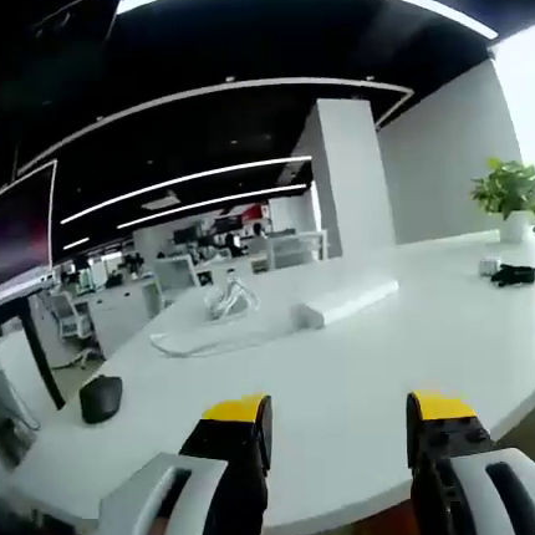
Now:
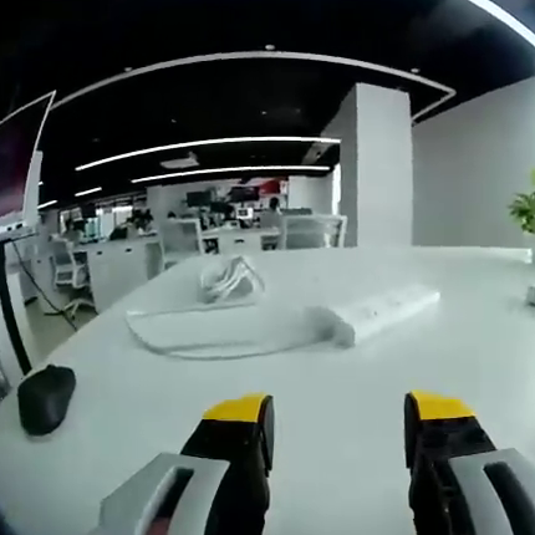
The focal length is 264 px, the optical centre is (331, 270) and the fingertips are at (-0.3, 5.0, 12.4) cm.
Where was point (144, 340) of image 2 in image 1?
[170, 351]
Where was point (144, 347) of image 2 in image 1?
[171, 354]
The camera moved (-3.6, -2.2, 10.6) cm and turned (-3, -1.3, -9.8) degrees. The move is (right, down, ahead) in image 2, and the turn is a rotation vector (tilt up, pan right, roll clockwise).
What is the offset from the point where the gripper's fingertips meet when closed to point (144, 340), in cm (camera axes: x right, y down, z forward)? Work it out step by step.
Same point in image 1: (170, 351)
Lens distortion: too large to triangulate
Depth by eye ≈ 25.3 cm
Right of the camera ≈ -22.7 cm
Down from the camera ≈ 8.4 cm
Offset = (right, down, depth) − fingertips = (-22.7, 8.4, 25.3) − (-0.3, 5.0, 12.4) = (-22.4, 3.4, 12.9) cm
Between the fingers? no
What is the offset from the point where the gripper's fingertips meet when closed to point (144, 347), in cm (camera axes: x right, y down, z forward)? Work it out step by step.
Same point in image 1: (171, 354)
Lens distortion: too large to triangulate
Depth by eye ≈ 24.2 cm
Right of the camera ≈ -21.9 cm
Down from the camera ≈ 9.0 cm
Offset = (right, down, depth) − fingertips = (-21.9, 9.0, 24.2) − (-0.3, 5.0, 12.4) = (-21.6, 4.0, 11.8) cm
Between the fingers? no
